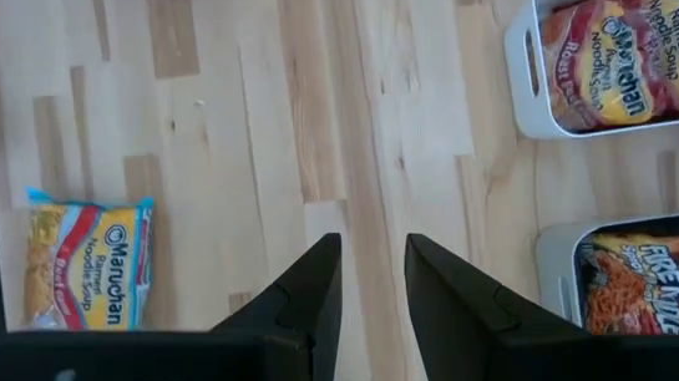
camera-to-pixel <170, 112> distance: 16.1 in.
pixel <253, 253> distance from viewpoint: 16.1 in.
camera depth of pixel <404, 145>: 16.0 in.
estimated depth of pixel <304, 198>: 16.1 in.
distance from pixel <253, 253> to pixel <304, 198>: 3.0 in.
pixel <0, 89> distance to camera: 16.2 in.
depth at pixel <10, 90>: 16.2 in.
